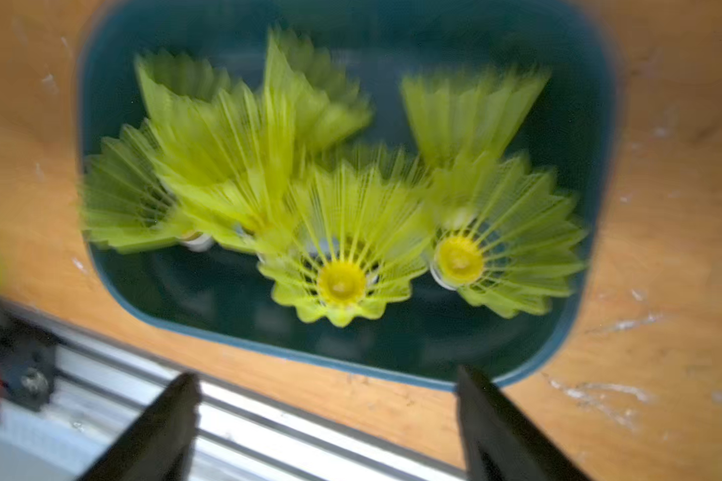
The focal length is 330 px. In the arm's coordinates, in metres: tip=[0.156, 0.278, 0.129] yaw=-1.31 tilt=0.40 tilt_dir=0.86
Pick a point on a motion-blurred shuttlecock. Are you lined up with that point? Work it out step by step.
Motion-blurred shuttlecock: pixel (352, 260)
Spot straight below the gripper: (344, 310)
Offset right in the picture ≈ 0.002 m
Offset up in the picture ≈ 0.020 m
Picture right, in the arm's axes = (cos(yaw), sin(yaw)) = (cos(-1.31), sin(-1.31)) = (0.258, -0.966)
Picture up, in the arm's axes = (-sin(yaw), cos(yaw)) = (0.966, 0.258)
Move = offset right · picture right + offset up · picture up = 0.002 · (0.258, -0.966) + 0.020 · (0.966, 0.258) = (0.020, 0.003) m
Goal = tip + move = (0.156, 0.278) + (0.020, 0.003) = (0.176, 0.281) m
Distance to move = √(0.020² + 0.003²) = 0.02022 m
Lined up (within 0.02 m)? 0.02022 ≥ 0.02, so no
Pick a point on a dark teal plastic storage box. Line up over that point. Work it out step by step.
Dark teal plastic storage box: pixel (395, 24)
Spot straight below the gripper: (344, 310)
Offset right in the picture ≈ 0.016 m
Offset up in the picture ≈ 0.121 m
Picture right, in the arm's axes = (cos(yaw), sin(yaw)) = (cos(-1.31), sin(-1.31)) = (0.258, -0.966)
Picture up, in the arm's axes = (-sin(yaw), cos(yaw)) = (0.966, 0.258)
Move = offset right · picture right + offset up · picture up = 0.016 · (0.258, -0.966) + 0.121 · (0.966, 0.258) = (0.121, 0.016) m
Goal = tip + move = (0.156, 0.278) + (0.121, 0.016) = (0.277, 0.294) m
Distance to move = √(0.121² + 0.016²) = 0.122 m
Already lined up (within 0.02 m)? 0.122 ≥ 0.02, so no
